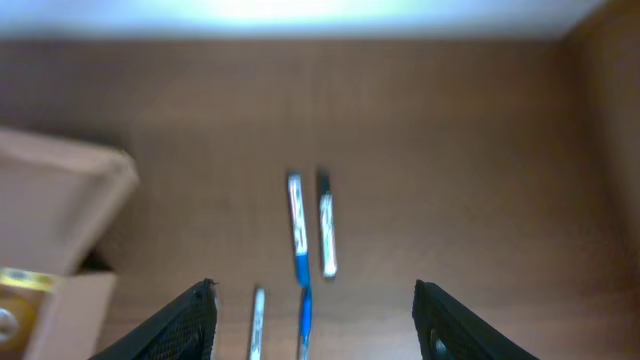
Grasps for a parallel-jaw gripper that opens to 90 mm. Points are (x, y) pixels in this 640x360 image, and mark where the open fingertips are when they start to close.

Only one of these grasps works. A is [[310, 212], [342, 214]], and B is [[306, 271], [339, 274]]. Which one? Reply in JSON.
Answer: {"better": "A", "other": "off_balance"}

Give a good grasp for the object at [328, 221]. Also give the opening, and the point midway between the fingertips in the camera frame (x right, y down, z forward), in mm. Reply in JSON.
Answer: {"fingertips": [[312, 224], [340, 223]], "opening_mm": 37, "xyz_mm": [13, 59, 423]}

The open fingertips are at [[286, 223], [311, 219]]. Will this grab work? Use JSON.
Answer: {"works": true}

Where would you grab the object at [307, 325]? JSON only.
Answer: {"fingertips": [[287, 254], [316, 251]]}

